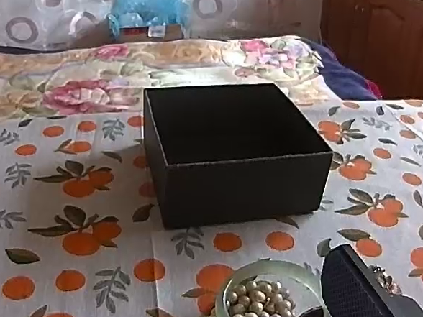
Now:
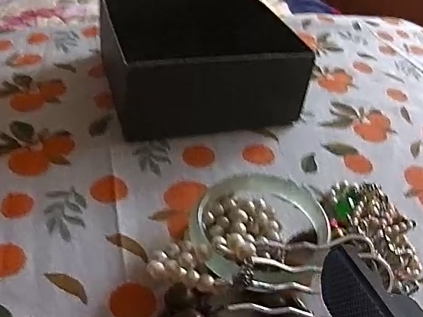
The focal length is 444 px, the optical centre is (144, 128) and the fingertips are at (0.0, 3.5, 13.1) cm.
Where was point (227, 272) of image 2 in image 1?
out of view
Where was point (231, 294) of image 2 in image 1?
out of view
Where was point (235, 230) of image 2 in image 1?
[253, 309]
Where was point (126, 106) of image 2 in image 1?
[166, 198]
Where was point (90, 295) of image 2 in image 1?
out of view
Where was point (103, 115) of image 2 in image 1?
[145, 203]
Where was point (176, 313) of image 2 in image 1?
out of view
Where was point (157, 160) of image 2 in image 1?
[191, 245]
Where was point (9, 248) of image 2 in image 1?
[63, 316]
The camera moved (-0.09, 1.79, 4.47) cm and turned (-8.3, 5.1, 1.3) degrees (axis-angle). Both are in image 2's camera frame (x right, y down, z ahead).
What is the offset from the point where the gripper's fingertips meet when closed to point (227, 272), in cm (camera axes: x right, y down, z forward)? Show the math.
Match in image 1: out of view, so can't triangulate
Estimated depth ≈ 18.5 cm
Right of the camera ≈ 3.7 cm
Down from the camera ≈ 6.3 cm
Offset = (right, down, depth) - fingertips = (3.7, 6.3, 18.5) - (0.0, 3.5, 13.1) = (3.7, 2.8, 5.4) cm
Would the fingertips close on that exact spot? no
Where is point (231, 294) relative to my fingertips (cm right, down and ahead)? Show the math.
Match in image 1: out of view, so can't triangulate
Estimated depth ≈ 18.5 cm
Right of the camera ≈ 3.9 cm
Down from the camera ≈ 7.4 cm
Offset = (right, down, depth) - fingertips = (3.9, 7.4, 18.5) - (0.0, 3.5, 13.1) = (3.9, 3.9, 5.4) cm
Would the fingertips close on that exact spot? no
